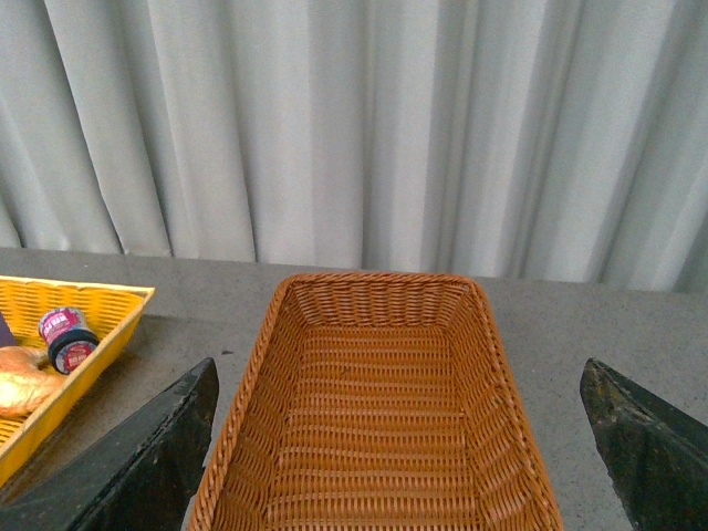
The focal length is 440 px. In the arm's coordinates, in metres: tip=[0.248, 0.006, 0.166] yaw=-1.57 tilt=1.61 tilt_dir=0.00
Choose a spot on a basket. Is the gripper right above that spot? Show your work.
Basket: pixel (377, 417)
Spot straight below the gripper: below the picture
Gap right in the picture ≈ 0.007 m
Gap up in the picture ≈ 0.233 m
Picture right, in the arm's axes = (cos(yaw), sin(yaw)) = (cos(-1.57), sin(-1.57)) = (0.001, -1.000)
Picture up, in the arm's axes = (-sin(yaw), cos(yaw)) = (1.000, 0.001)
Move = gap right · picture right + gap up · picture up = 0.007 · (0.001, -1.000) + 0.233 · (1.000, 0.001) = (0.233, -0.007) m
New position = tip + move = (0.248, 0.006) + (0.233, -0.007) = (0.481, -0.001) m
Length of the move = √(0.233² + (-0.007)²) = 0.233 m
Lined up (within 0.02 m)? 0.233 ≥ 0.02, so no
